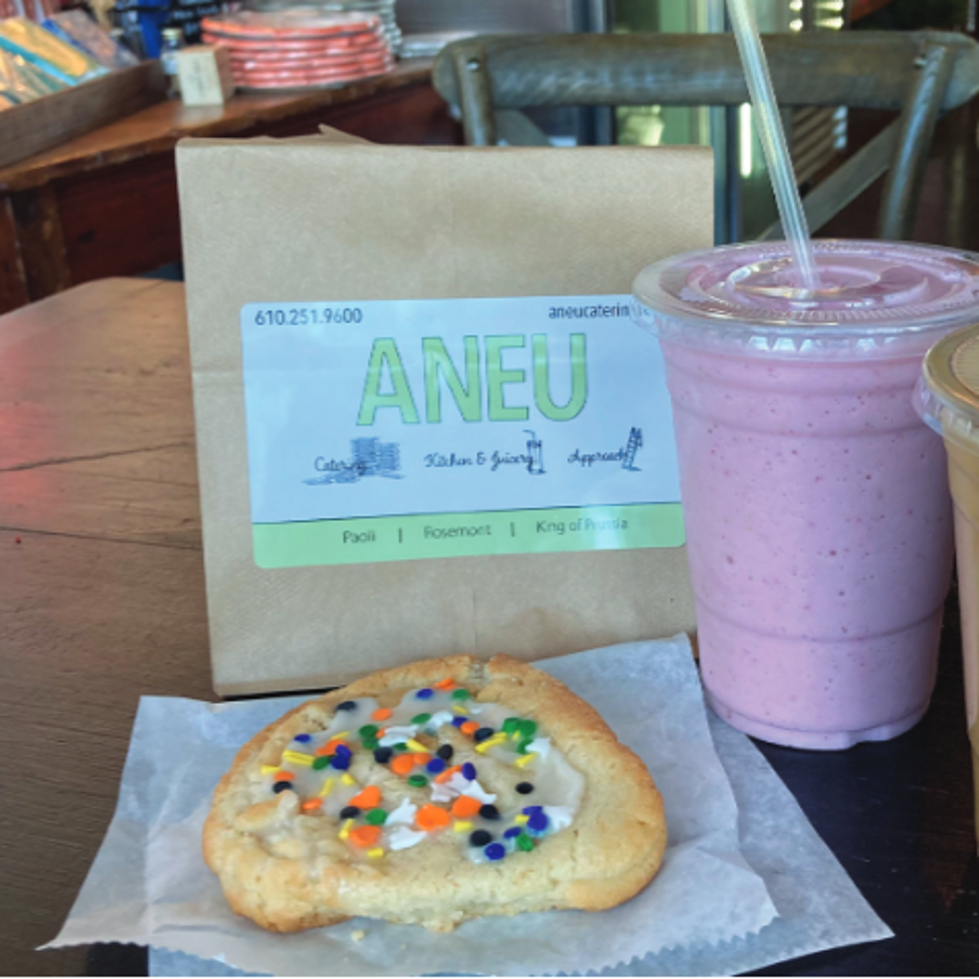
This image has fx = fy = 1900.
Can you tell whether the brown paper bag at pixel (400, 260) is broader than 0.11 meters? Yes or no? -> yes
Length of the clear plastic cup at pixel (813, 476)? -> 0.121 meters
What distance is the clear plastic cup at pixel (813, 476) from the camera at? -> 0.447 meters
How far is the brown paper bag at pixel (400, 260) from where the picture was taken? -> 0.497 meters
